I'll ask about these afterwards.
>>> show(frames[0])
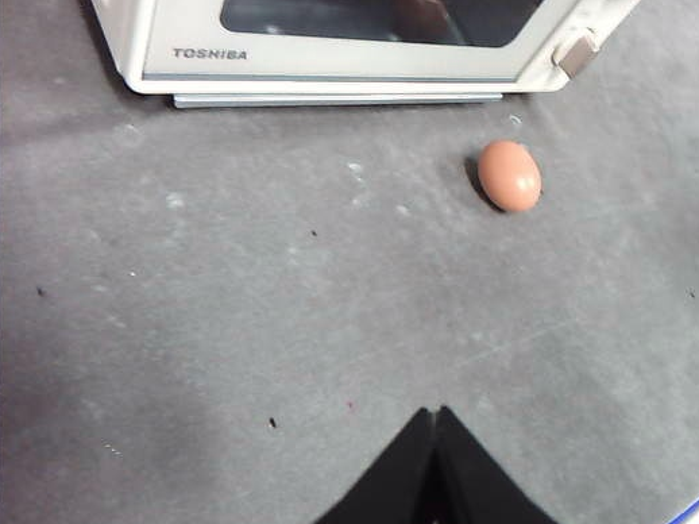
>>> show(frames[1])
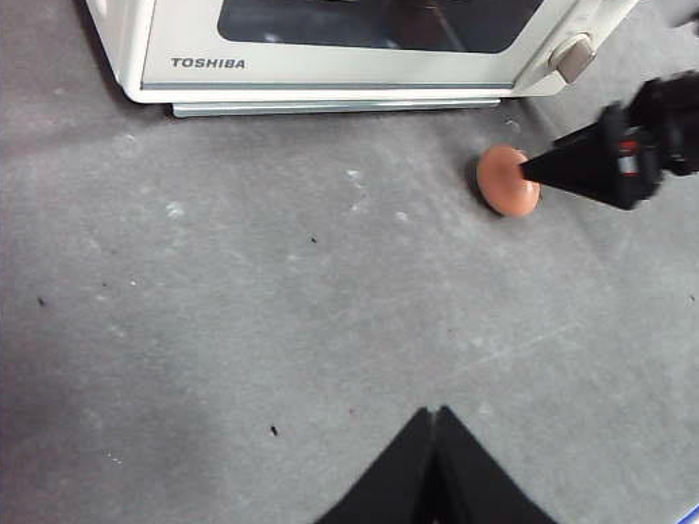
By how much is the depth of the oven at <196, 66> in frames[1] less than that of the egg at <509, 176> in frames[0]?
11.7 centimetres.
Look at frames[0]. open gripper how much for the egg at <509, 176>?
~4.7 centimetres.
